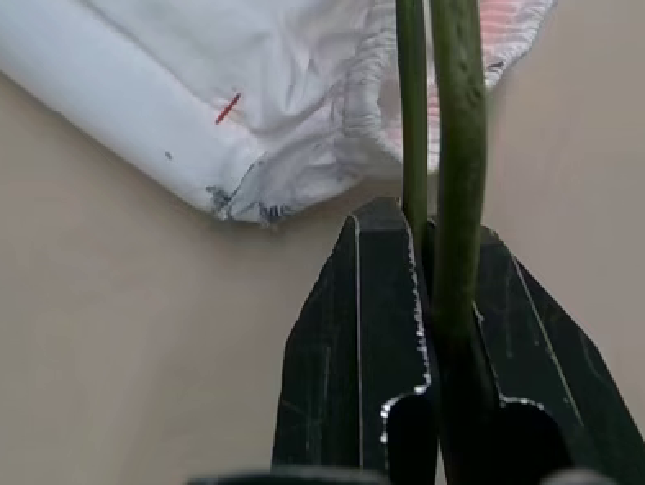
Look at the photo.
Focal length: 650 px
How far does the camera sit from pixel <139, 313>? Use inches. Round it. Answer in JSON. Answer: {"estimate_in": 6}
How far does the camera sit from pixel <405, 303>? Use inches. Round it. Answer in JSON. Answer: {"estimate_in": 3}
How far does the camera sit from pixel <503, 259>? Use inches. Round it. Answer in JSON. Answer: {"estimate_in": 3}
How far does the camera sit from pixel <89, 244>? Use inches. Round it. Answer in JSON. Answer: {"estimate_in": 6}
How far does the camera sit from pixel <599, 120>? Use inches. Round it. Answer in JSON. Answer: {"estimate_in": 7}
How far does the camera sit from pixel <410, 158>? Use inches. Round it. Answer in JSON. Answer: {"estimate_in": 3}
